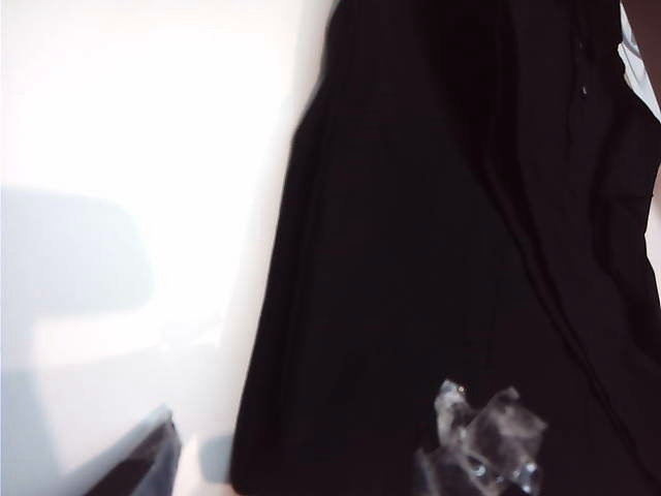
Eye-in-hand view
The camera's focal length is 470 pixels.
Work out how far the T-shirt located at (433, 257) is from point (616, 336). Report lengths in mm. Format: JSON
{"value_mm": 281}
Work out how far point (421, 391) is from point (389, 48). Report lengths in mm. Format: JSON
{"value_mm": 136}
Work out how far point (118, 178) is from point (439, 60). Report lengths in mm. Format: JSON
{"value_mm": 154}
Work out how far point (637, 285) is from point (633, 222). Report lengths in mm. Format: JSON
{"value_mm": 60}
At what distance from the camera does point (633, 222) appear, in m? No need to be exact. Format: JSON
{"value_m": 0.44}
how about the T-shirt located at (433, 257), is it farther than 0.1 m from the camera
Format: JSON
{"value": true}
